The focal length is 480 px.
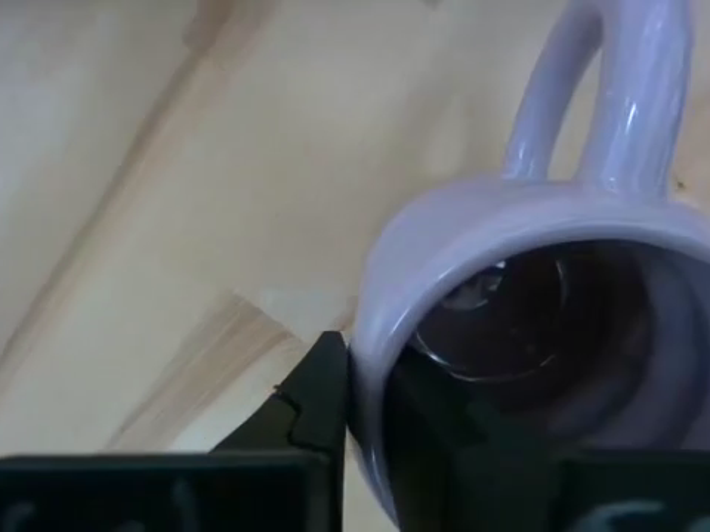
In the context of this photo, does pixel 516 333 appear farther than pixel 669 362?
Yes

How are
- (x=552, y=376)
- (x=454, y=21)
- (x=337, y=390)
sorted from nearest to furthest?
(x=337, y=390)
(x=552, y=376)
(x=454, y=21)

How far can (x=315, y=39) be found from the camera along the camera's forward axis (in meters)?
0.171

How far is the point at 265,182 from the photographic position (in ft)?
0.585

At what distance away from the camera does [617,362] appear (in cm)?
13.7

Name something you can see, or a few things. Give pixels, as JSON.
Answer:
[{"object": "handle", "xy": [607, 89]}]

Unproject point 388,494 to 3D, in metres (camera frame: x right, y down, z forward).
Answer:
(0.006, 0.039, 0.082)

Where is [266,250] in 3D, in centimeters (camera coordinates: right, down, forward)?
(-3.4, -0.6, 18.4)

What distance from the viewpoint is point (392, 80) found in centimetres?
17.7

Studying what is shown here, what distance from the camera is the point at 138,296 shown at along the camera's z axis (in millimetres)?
180

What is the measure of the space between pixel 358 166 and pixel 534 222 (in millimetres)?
108

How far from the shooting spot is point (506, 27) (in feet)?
0.588

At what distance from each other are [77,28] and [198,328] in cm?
11.7

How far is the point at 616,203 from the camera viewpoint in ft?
0.278

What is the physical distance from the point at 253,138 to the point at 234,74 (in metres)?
0.023

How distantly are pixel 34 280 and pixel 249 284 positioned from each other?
0.272 feet

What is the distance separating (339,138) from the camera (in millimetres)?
179

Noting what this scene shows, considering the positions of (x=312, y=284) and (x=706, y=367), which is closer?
(x=706, y=367)
